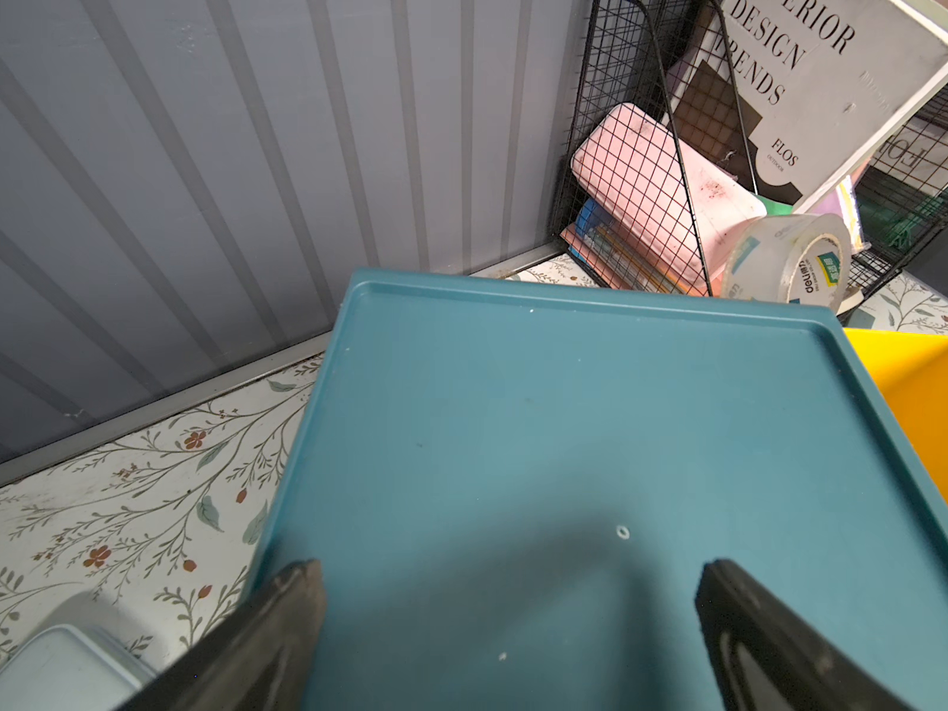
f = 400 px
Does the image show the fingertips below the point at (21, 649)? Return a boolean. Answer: false
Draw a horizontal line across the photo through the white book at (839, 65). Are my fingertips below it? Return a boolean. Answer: true
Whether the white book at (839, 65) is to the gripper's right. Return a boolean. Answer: true
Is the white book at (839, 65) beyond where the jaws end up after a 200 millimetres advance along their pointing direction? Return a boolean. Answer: true
